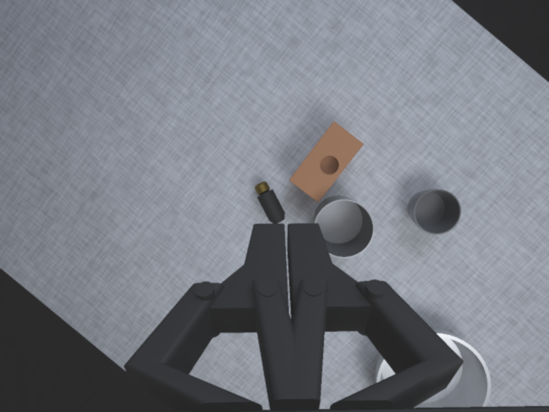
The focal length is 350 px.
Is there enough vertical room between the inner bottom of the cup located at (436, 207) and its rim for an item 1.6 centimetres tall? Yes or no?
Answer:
Yes.
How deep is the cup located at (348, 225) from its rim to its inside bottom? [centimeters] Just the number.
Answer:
6.3
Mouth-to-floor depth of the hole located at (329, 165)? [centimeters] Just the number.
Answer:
1.6
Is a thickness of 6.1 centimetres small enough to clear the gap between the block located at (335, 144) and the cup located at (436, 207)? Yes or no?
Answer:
Yes.
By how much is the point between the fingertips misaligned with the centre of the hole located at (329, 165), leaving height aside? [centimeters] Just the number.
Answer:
4.1
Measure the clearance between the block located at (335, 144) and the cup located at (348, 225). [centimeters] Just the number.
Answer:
0.6
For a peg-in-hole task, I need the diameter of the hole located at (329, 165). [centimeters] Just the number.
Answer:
2.1
